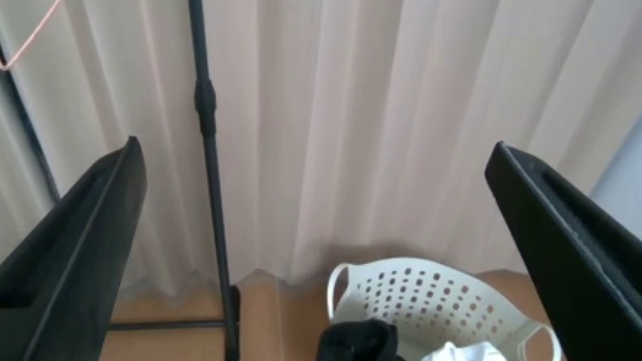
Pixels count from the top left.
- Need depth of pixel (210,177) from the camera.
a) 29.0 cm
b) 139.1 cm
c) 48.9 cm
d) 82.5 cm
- d)
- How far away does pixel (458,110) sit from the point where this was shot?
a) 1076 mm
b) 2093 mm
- a)
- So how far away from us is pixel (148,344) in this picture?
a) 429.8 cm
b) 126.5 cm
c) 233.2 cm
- b)
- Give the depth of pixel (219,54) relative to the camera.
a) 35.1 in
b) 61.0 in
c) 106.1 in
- a)
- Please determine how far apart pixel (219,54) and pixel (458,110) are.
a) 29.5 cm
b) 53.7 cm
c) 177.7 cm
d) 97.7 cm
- b)
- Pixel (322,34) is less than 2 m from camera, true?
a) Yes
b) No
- a)
